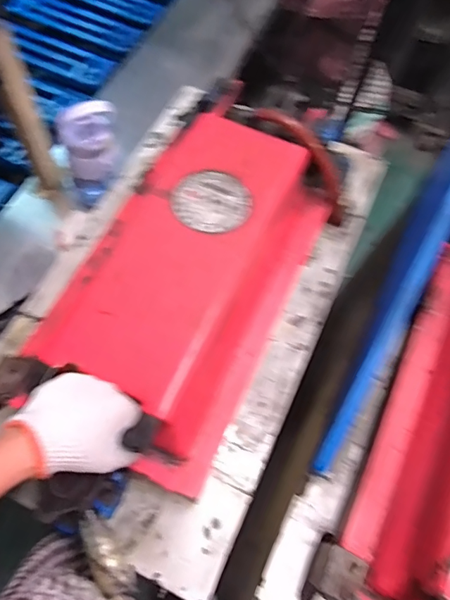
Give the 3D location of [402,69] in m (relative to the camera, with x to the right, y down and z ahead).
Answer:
(0.700, -0.917, 1.835)

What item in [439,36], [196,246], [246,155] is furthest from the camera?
[439,36]

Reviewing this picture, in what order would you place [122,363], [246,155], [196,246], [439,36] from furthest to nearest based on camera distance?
[439,36]
[246,155]
[196,246]
[122,363]

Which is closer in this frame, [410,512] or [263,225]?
[410,512]

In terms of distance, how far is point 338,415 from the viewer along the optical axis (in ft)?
1.85

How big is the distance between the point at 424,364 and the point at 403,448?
0.387 ft

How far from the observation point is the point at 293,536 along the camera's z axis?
21.88 inches

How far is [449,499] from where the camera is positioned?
48.8 cm

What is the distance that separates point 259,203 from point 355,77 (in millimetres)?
1218

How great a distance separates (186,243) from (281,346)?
212 millimetres

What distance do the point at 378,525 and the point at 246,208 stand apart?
15.99 inches

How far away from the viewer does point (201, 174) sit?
23.96 inches

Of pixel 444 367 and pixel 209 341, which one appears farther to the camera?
pixel 444 367

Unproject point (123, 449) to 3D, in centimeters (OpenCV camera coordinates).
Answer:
(-10.5, 15.3, 46.1)

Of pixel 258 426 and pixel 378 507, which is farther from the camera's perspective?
pixel 258 426

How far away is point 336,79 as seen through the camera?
1565 millimetres

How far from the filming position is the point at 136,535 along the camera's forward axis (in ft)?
1.78

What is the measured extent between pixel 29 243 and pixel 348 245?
1.932ft

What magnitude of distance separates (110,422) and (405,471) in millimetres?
350

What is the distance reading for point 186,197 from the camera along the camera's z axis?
1.908 ft

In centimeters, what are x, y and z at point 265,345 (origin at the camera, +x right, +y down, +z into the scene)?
(5.3, 6.2, 62.5)

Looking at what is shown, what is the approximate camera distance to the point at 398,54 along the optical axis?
1799mm

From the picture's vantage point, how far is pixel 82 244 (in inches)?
27.73
